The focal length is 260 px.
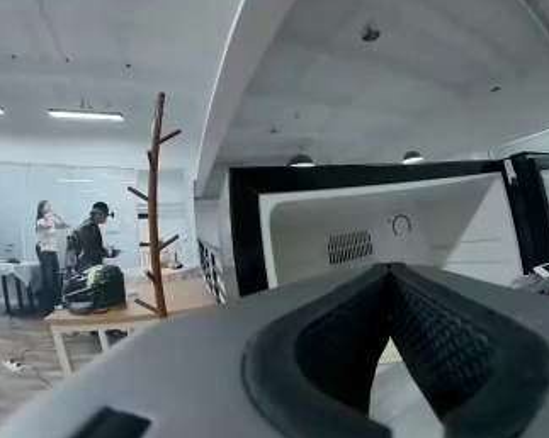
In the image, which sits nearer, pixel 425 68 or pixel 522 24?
pixel 522 24

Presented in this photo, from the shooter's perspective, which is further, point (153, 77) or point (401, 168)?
point (153, 77)

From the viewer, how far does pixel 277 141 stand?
17.967 ft

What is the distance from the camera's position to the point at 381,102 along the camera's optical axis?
4232 millimetres

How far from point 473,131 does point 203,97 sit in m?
5.227

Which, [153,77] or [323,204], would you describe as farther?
[153,77]

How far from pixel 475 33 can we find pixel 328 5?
2.162 meters

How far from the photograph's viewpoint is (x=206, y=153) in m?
3.263

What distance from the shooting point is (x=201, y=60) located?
3.220 meters

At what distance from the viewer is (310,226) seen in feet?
1.402

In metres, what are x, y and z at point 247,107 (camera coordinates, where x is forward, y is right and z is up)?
(4.351, -0.557, 1.869)

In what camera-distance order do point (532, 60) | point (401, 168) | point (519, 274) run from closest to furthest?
1. point (401, 168)
2. point (519, 274)
3. point (532, 60)

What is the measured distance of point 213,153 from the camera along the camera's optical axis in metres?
3.245

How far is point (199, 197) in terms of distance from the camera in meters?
5.581

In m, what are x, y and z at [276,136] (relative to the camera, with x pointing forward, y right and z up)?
(5.323, -0.024, 1.685)

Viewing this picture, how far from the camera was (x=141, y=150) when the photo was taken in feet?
15.982

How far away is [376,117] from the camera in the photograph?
4.715 metres

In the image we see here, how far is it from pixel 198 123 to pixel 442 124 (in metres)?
5.068

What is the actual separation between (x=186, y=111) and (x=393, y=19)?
151.14 inches

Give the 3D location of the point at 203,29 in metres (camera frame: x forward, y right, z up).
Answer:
(2.644, -1.016, 2.096)

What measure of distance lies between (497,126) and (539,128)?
862 mm

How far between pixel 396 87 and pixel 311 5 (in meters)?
2.347

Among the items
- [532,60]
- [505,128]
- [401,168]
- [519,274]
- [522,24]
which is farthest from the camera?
[505,128]
